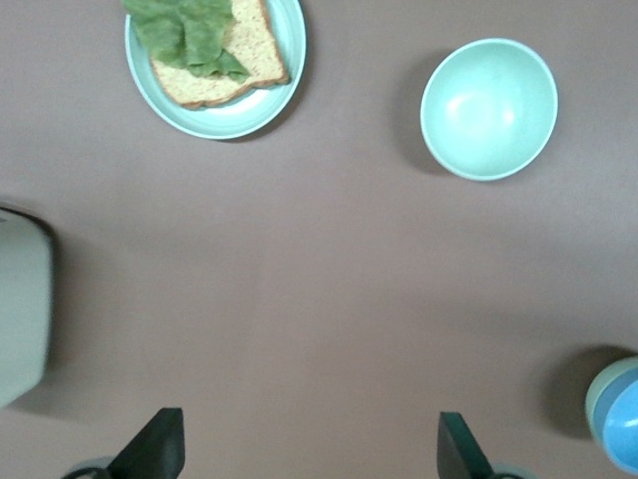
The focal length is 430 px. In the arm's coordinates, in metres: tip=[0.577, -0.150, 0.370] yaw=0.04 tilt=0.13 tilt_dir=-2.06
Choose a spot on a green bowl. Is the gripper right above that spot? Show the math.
Green bowl: pixel (489, 100)
Going straight down, the gripper lands at: (350, 261)
Offset right in the picture ≈ 0.156 m
Offset up in the picture ≈ 0.180 m
Picture right, in the arm's axes = (cos(yaw), sin(yaw)) = (cos(0.04), sin(0.04)) = (0.999, 0.040)
Picture up, in the arm's axes = (-sin(yaw), cos(yaw)) = (-0.040, 0.999)
Move = offset right × picture right + offset up × picture up = 0.156 × (0.999, 0.040) + 0.180 × (-0.040, 0.999) = (0.149, 0.186) m
New position = tip + move = (0.577, -0.150) + (0.149, 0.186) = (0.726, 0.036) m
Distance to move = √(0.149² + 0.186²) = 0.238 m
Lined up (within 0.02 m)? 0.238 ≥ 0.02, so no
